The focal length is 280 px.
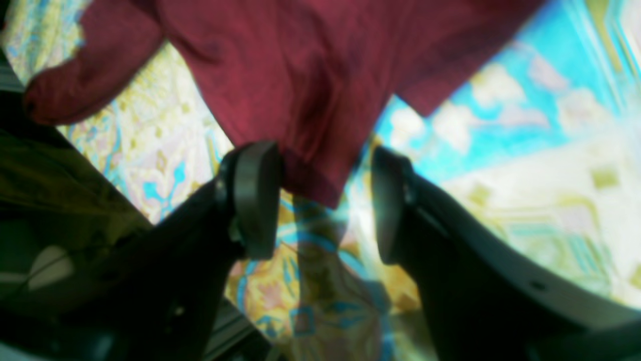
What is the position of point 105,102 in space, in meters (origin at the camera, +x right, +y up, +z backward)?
(-0.178, 0.065, -0.225)

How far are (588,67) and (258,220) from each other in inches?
4.48

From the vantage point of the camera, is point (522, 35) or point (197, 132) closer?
point (522, 35)

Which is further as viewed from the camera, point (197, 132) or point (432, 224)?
point (197, 132)

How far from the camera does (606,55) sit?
0.083m

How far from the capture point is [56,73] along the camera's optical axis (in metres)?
0.244

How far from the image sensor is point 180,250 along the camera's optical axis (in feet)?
0.215

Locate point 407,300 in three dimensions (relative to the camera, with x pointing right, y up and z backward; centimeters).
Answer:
(3.5, -4.8, -11.1)

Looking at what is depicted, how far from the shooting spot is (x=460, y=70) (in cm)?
10.2

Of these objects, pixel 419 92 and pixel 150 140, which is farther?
pixel 150 140

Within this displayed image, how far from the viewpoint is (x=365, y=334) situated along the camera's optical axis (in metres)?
0.120

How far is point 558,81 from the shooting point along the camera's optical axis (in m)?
0.089

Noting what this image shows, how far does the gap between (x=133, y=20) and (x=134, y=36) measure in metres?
0.011

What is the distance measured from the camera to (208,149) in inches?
6.69

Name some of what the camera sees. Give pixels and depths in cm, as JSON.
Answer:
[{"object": "t-shirt", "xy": [300, 91], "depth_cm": 13.3}]

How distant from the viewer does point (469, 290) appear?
64 millimetres

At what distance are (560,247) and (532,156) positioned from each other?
0.031 metres

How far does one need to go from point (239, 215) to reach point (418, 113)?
0.259ft
